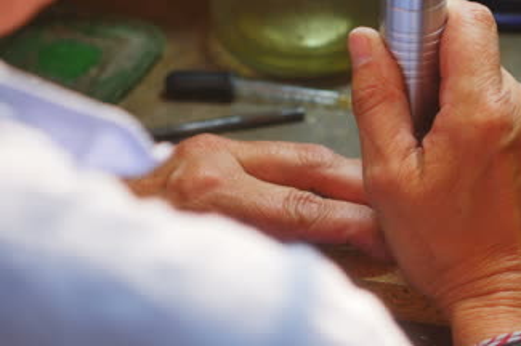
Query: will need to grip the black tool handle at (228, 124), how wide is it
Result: 0.4 in
